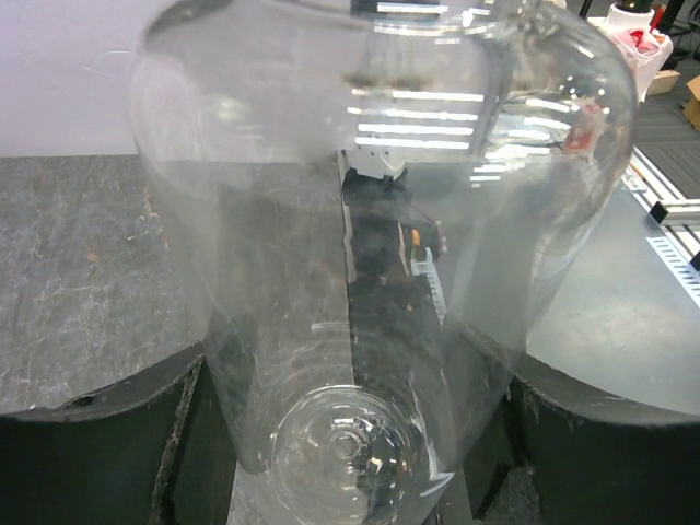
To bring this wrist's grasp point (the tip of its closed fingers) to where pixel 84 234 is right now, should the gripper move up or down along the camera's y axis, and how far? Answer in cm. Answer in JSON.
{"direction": "up", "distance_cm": 6.4}

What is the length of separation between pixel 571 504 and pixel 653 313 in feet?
2.025

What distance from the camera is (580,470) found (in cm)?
5.9

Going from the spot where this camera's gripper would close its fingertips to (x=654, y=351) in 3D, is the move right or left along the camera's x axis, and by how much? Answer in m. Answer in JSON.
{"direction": "right", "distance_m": 0.370}

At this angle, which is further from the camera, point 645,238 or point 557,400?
point 645,238

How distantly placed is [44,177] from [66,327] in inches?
14.30

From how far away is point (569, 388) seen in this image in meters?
0.081

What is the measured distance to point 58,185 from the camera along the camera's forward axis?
0.728m

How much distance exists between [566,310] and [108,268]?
0.630 metres

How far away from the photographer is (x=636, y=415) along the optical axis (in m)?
0.063

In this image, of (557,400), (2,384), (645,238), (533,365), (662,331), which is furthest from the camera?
(645,238)

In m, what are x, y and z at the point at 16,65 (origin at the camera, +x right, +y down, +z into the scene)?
(-0.566, -0.333, 0.709)

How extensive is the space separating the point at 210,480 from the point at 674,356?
1.979 ft

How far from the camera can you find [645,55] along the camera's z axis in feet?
2.445

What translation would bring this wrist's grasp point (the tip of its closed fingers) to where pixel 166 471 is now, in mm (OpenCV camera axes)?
(-32, 18, -74)

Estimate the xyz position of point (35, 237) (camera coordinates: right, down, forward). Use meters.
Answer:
(-0.483, -0.040, 0.639)

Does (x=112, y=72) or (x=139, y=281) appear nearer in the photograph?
(x=139, y=281)

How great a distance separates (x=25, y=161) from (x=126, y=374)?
54.5cm

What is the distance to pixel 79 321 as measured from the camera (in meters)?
0.537

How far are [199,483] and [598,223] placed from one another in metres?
0.745

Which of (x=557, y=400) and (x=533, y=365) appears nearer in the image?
(x=557, y=400)

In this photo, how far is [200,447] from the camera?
0.092 meters

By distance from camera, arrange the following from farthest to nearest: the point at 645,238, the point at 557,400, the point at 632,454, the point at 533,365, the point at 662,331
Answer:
1. the point at 645,238
2. the point at 662,331
3. the point at 533,365
4. the point at 557,400
5. the point at 632,454

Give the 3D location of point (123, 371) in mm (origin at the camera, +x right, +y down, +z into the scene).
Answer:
(-269, 123, 492)

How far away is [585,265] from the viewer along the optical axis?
624 millimetres

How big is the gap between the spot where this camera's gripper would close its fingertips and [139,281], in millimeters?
526

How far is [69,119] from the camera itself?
2.559 ft
